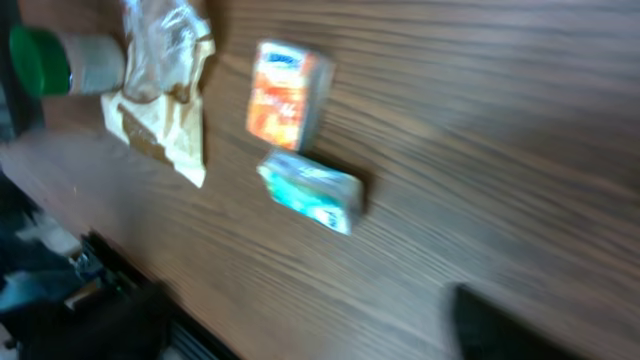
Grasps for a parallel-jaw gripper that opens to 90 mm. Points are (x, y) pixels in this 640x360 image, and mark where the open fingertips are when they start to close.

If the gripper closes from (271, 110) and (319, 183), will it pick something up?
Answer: No

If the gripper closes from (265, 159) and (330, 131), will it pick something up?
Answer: Yes

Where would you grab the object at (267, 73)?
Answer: [[327, 133], [351, 246]]

